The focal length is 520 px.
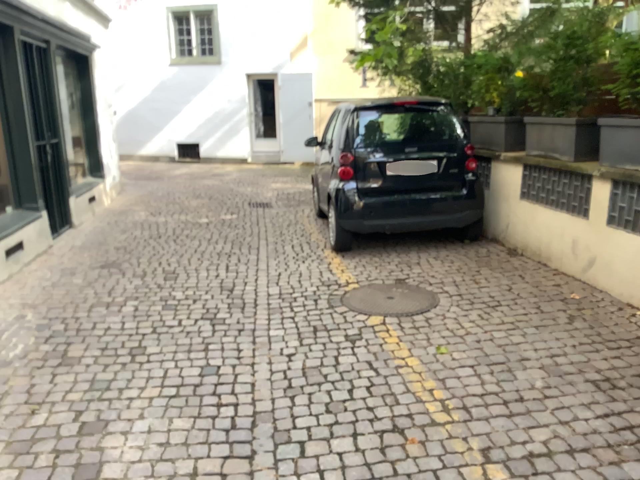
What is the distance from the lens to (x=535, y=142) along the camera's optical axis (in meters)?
4.75

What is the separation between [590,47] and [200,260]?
12.6 ft

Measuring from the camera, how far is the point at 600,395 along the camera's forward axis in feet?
8.23

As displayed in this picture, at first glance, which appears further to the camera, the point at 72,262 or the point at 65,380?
the point at 72,262

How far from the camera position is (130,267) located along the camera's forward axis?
15.4 feet

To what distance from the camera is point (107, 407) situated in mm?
2502

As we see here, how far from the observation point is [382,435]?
2.29 metres

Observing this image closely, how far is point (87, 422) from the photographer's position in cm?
238

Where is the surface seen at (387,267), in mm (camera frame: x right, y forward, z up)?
(645, 4629, -241)

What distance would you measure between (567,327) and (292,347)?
67.6 inches

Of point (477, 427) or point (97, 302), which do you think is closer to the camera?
point (477, 427)

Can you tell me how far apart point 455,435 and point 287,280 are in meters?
2.35

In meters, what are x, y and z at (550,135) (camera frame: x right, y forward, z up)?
(2.05, 4.55, 0.92)

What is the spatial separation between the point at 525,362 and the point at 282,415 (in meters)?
1.37

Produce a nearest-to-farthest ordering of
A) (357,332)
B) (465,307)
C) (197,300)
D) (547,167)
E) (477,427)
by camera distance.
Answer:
1. (477,427)
2. (357,332)
3. (465,307)
4. (197,300)
5. (547,167)

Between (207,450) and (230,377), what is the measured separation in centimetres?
62

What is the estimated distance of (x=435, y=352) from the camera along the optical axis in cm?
303

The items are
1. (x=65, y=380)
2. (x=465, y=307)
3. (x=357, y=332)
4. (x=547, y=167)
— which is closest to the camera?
(x=65, y=380)

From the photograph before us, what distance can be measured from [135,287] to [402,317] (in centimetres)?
213

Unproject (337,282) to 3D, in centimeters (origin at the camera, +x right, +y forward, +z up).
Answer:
(19, 431, -35)

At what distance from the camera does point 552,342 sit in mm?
3070

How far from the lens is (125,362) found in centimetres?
295

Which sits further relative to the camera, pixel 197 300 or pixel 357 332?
pixel 197 300
